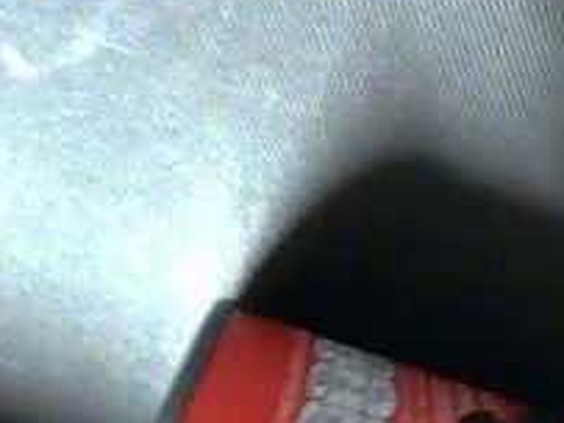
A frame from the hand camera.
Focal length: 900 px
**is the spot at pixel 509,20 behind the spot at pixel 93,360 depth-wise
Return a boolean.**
false

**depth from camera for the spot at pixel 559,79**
12.5 cm

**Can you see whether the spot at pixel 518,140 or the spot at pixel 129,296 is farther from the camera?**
the spot at pixel 129,296

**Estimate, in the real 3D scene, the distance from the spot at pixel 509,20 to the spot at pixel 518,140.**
1.8 cm

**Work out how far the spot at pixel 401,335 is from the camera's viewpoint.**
14.7 cm

